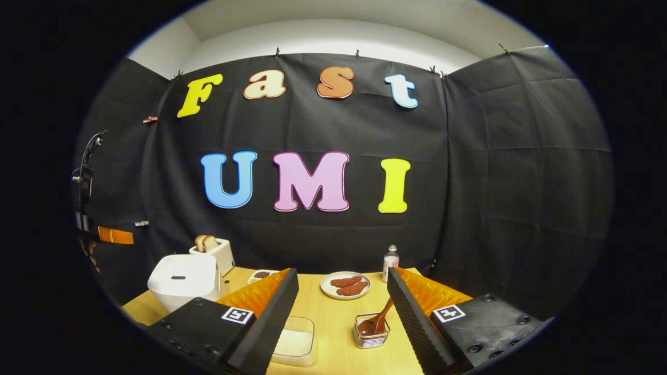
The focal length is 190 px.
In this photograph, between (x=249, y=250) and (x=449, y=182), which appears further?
(x=449, y=182)

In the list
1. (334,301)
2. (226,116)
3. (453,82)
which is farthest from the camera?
(453,82)

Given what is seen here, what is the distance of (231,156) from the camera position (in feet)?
2.572

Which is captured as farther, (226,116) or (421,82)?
(421,82)

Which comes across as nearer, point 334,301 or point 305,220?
point 334,301

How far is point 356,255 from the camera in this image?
85.9 centimetres

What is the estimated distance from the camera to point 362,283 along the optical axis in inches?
24.99

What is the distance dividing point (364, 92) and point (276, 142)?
572 mm

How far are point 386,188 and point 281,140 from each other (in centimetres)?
57.9

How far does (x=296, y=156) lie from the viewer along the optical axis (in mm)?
835

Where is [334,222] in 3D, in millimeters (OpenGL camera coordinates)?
(3, -189, -853)

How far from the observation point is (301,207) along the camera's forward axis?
0.839m

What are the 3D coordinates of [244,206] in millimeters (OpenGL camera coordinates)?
(-429, -103, -805)

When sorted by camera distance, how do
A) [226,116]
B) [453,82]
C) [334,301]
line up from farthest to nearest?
[453,82]
[226,116]
[334,301]

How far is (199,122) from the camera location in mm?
688

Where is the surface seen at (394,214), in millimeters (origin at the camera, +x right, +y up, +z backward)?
(309, -157, -886)

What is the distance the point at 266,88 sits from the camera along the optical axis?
80.0 centimetres

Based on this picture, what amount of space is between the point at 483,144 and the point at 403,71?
751mm

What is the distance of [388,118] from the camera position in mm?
902

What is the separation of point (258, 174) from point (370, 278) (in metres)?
0.735

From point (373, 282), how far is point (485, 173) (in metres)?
0.818

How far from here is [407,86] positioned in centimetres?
94.2

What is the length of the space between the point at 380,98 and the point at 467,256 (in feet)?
3.644
